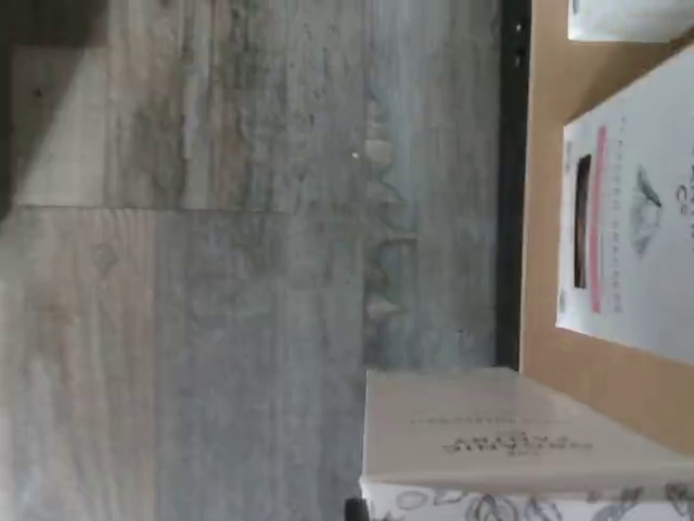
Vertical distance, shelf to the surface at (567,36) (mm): 0
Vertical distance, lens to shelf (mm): 397
